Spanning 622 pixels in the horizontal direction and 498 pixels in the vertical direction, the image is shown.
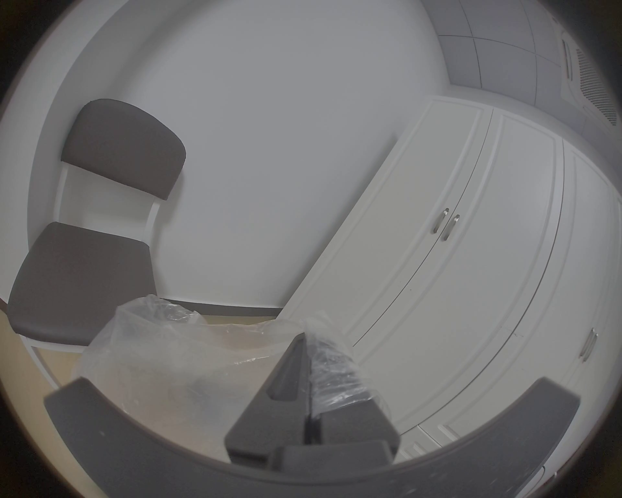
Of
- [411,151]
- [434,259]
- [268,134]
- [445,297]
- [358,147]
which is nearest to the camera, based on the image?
[445,297]

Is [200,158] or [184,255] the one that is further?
[184,255]

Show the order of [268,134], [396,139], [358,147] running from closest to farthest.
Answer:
1. [268,134]
2. [358,147]
3. [396,139]

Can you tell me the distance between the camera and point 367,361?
0.54 m

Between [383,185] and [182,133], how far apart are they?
2.695 ft

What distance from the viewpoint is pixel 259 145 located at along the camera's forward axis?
0.58m

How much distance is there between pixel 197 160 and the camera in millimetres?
480

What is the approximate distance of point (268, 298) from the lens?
1113mm

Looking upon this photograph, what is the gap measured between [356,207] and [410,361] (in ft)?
2.19

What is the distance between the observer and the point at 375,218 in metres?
0.68

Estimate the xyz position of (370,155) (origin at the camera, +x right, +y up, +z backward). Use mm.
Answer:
(375, 589, -928)

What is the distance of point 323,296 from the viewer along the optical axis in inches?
29.45

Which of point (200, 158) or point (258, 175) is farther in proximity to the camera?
point (258, 175)

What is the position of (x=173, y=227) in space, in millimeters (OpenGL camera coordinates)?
(-545, 88, -544)

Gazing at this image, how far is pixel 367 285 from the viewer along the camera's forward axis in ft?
2.08

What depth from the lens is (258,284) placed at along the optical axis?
3.248 ft

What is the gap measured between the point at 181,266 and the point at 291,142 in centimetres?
73.8

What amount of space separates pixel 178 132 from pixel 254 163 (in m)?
0.31

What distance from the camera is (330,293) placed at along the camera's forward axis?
0.73 meters

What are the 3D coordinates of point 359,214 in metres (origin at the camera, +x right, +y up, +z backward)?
(0.224, 0.160, -0.742)

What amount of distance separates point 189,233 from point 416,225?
906 millimetres

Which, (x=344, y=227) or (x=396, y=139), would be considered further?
(x=396, y=139)

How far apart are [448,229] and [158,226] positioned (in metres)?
1.07
